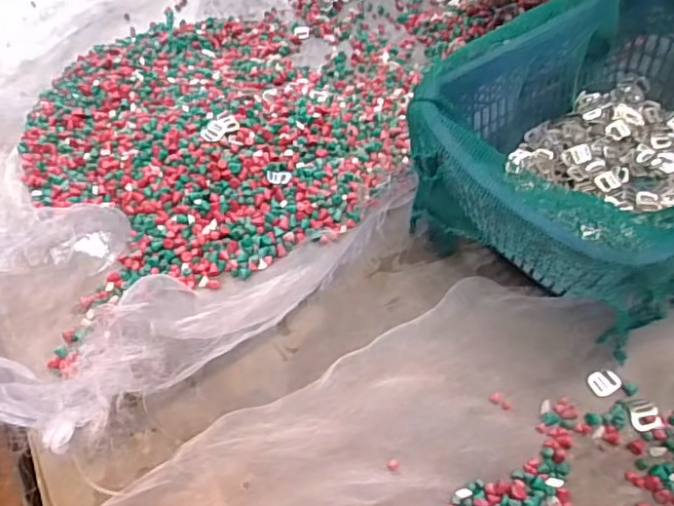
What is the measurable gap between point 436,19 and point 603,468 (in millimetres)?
801

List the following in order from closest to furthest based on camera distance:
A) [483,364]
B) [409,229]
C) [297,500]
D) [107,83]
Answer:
[297,500]
[483,364]
[409,229]
[107,83]

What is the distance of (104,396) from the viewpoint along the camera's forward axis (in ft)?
1.894

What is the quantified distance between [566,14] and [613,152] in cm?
21.0

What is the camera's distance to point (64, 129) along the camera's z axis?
960 mm

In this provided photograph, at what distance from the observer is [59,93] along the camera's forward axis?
1011 millimetres

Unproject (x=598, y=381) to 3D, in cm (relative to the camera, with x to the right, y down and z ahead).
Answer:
(29.9, 14.7, 66.0)

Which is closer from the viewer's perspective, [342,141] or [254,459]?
[254,459]

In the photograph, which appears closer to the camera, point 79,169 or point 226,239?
point 226,239

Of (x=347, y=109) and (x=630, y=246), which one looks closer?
(x=630, y=246)

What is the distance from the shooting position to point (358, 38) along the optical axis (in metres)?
1.065

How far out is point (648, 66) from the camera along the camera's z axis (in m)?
0.878

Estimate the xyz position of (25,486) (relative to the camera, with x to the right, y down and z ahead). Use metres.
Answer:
(-0.347, 0.259, 0.636)

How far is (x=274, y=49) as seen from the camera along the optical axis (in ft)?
3.519

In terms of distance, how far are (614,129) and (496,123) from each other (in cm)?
18.1

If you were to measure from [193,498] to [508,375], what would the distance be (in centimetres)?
37.3

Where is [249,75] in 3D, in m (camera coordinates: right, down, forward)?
(-0.155, -0.314, 1.023)

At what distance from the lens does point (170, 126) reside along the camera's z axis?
2.953 feet

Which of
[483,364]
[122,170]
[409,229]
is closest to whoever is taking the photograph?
[483,364]

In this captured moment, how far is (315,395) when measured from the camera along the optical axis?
64.6cm

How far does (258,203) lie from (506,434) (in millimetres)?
441

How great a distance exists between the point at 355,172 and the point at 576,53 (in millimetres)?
339

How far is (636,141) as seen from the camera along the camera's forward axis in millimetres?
837
